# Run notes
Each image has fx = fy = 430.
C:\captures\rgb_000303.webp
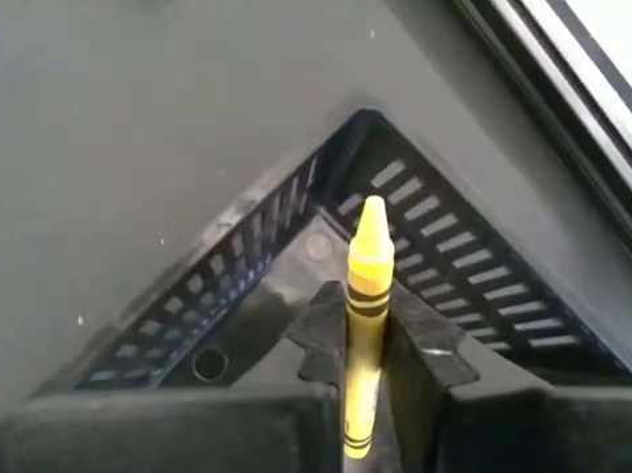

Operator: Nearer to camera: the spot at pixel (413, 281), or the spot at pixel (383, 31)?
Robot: the spot at pixel (413, 281)
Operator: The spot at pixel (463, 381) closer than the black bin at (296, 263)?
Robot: Yes.
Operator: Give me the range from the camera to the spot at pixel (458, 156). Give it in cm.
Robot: I'd estimate 17.4 cm.
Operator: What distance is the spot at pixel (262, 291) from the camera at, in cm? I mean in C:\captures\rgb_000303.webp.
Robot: 14.4 cm from the camera.
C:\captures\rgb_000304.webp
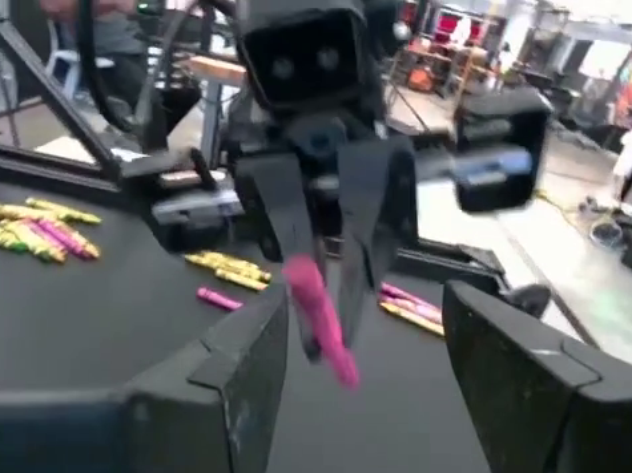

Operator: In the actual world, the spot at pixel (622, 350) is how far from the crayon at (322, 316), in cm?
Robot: That's roughly 249.5 cm.
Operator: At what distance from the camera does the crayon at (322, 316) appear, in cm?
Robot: Somewhere near 14.8 cm.
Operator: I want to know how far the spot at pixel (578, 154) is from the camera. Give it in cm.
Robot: 457.6 cm from the camera.
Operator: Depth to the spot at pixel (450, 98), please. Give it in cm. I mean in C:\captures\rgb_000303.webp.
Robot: I'd say 17.8 cm.
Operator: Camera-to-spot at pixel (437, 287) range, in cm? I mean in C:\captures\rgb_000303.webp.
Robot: Roughly 14.4 cm from the viewpoint.
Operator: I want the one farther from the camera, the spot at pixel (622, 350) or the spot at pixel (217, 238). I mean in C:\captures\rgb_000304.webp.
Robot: The spot at pixel (622, 350).
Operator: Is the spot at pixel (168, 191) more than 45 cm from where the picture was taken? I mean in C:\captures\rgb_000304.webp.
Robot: No.
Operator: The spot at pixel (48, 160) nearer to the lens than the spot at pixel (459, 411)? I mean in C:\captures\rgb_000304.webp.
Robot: No.
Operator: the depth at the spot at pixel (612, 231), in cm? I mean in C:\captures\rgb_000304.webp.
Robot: That's 323.3 cm.
